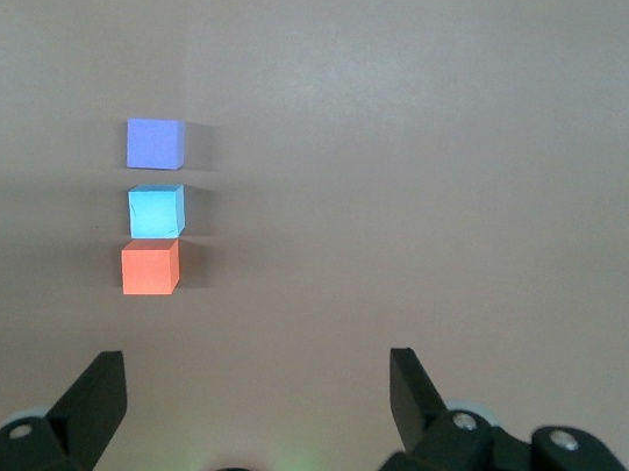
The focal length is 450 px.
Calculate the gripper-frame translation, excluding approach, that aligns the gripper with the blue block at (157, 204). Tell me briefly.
About 14.8 centimeters to the left and 0.1 centimeters up.

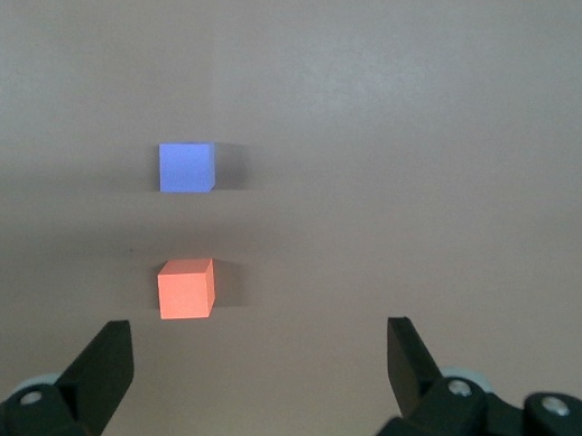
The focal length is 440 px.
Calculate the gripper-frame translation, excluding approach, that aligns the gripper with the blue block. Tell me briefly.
About 10.8 centimeters to the left and 2.3 centimeters up.

